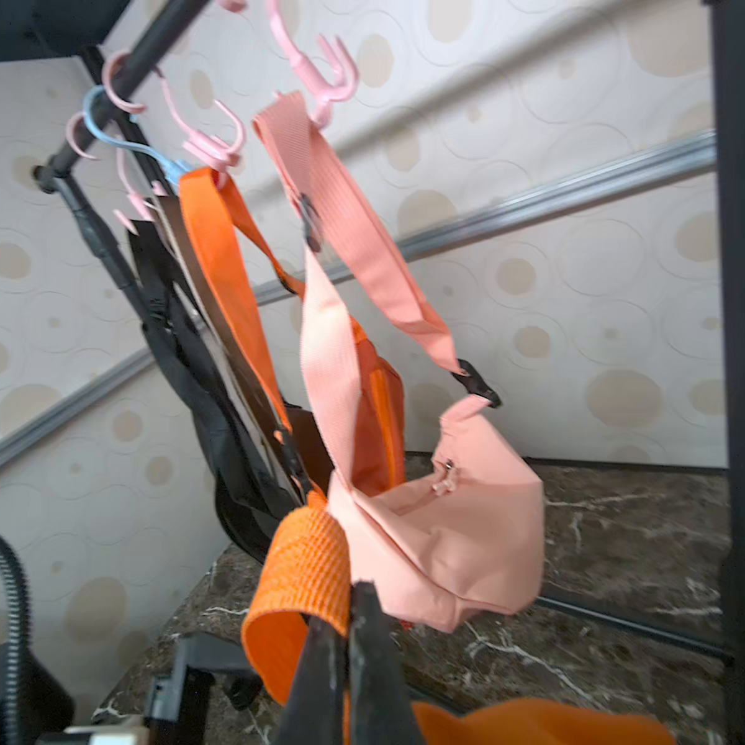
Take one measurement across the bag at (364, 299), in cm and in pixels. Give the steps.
True size ≈ 33.2 cm
Edge pixels: (291, 94), (475, 612)
Size in pixels = sqrt((475 - 291)^2 + (612 - 94)^2) = 550 px
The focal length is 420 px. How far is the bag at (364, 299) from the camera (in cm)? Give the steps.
Depth = focal length * true size / size in pixels = 420 * 33.2 / 550 = 25.4 cm
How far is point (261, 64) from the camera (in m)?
0.656
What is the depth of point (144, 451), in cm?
85.8
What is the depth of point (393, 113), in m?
0.596
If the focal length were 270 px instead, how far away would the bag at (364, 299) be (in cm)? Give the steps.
Depth = focal length * true size / size in pixels = 270 * 33.2 / 550 = 16.3 cm
